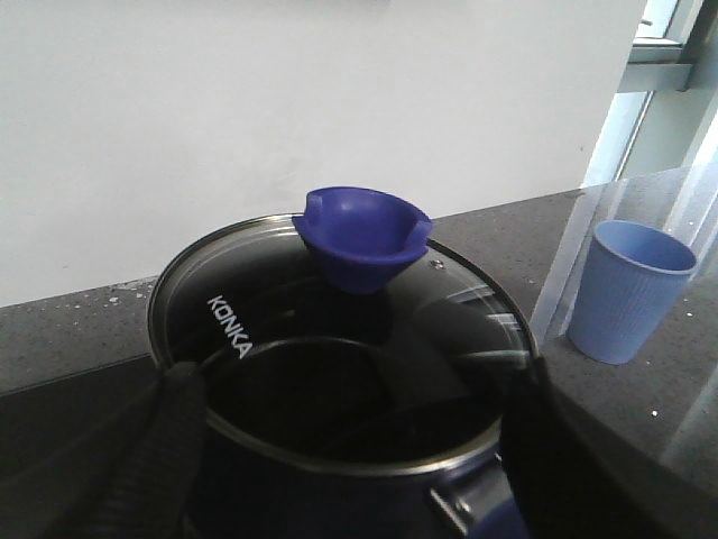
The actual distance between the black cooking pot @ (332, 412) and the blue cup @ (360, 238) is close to 8 cm.
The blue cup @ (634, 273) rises 11 cm from the work surface.
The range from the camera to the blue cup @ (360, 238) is 24 cm.
